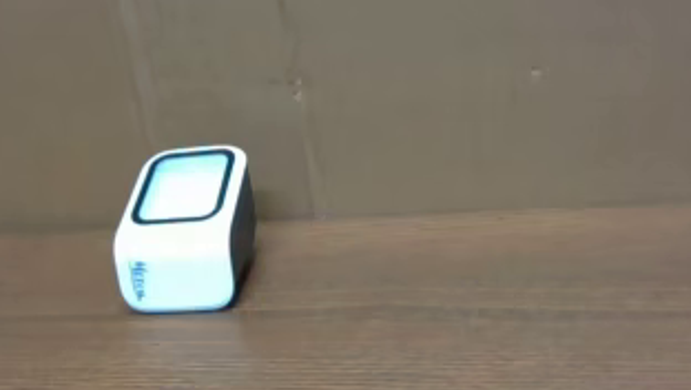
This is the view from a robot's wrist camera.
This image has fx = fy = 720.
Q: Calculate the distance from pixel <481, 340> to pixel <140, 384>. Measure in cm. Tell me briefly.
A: About 21.7 cm, straight-line.
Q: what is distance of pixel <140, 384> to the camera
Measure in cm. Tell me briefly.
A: Approximately 44.2 cm.
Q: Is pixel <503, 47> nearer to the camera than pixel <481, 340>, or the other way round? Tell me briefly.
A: Pixel <481, 340> is nearer.
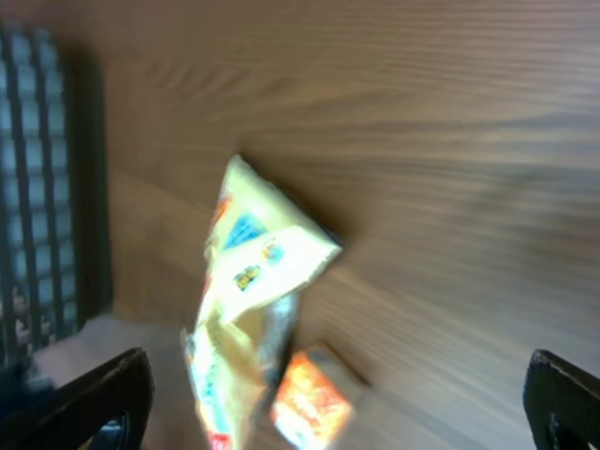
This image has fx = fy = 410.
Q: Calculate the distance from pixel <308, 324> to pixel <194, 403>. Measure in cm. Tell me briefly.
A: About 20.2 cm, straight-line.
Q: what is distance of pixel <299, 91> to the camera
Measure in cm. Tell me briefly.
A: Approximately 28.2 cm.
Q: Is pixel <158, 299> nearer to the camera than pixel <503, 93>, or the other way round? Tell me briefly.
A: Pixel <503, 93> is nearer.
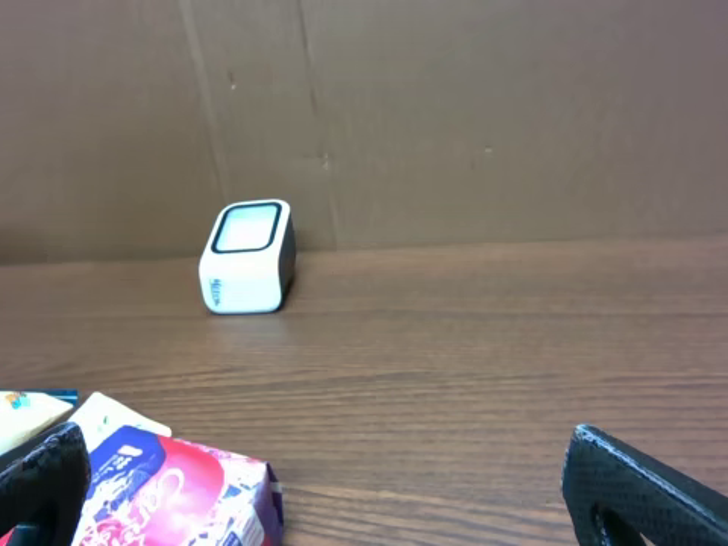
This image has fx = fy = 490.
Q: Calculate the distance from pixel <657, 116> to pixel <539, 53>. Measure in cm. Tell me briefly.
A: About 13.8 cm, straight-line.
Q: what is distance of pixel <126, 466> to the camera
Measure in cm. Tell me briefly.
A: Approximately 26.4 cm.
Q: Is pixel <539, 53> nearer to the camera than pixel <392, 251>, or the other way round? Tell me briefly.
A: Pixel <539, 53> is nearer.
